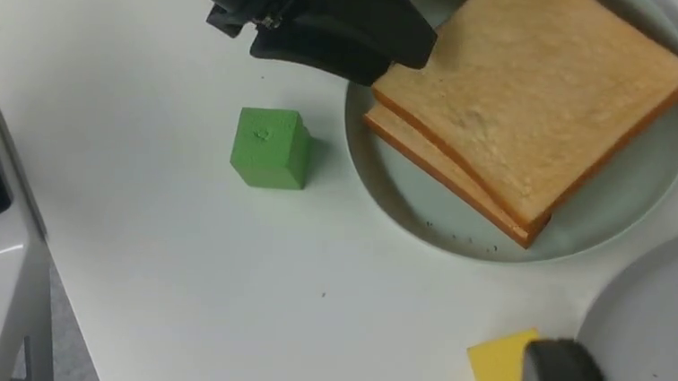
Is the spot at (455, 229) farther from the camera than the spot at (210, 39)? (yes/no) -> No
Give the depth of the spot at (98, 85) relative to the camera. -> 53.2 cm
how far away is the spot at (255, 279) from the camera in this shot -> 45.6 cm
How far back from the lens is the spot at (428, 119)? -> 42.3 cm
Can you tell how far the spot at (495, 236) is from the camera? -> 43.4 cm
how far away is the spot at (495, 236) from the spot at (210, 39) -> 22.6 cm
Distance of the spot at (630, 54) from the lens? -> 41.2 cm
